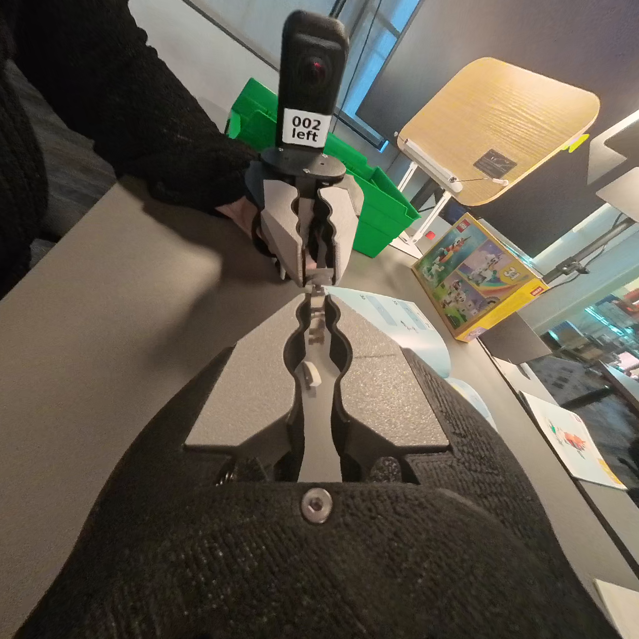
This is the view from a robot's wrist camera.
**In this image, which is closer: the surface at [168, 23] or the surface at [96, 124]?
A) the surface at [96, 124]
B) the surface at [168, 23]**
A

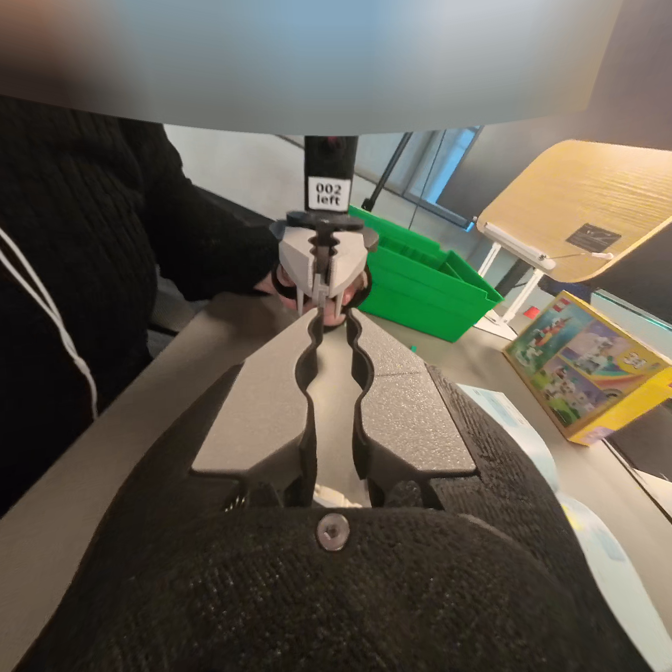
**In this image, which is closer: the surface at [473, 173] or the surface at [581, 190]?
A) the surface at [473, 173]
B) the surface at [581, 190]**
B

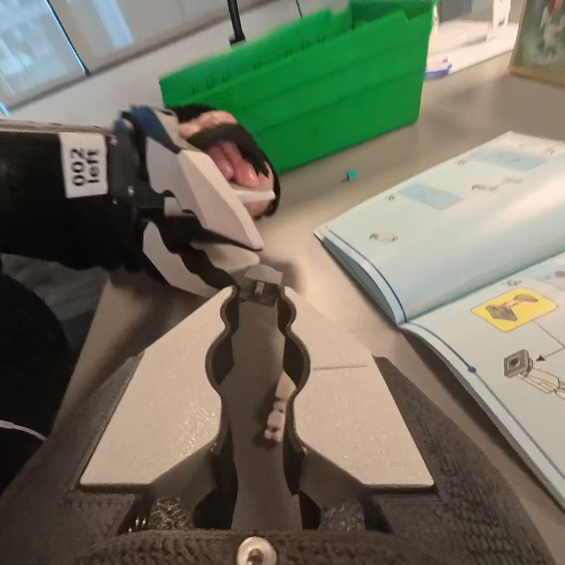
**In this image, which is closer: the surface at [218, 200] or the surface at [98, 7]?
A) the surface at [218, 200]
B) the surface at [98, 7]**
A

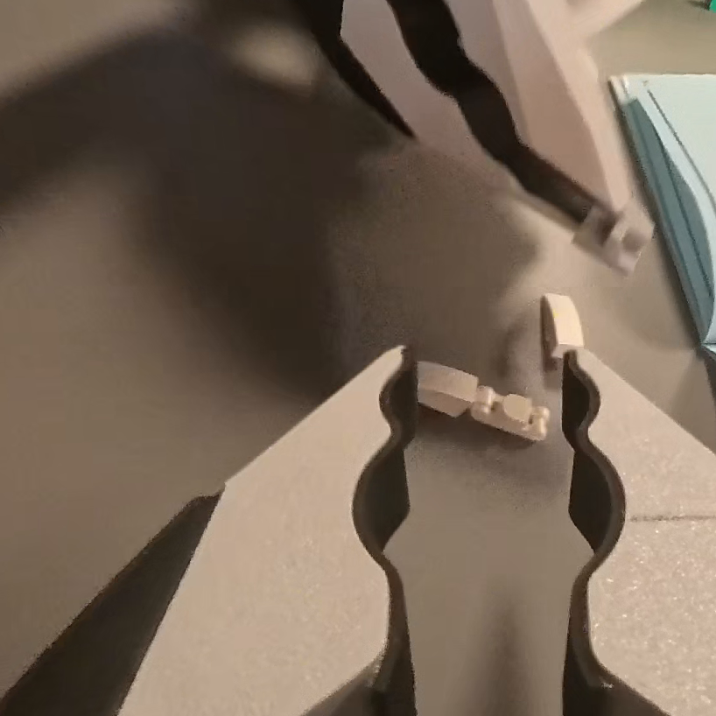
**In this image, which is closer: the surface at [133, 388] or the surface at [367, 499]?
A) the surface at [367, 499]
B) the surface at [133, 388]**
A

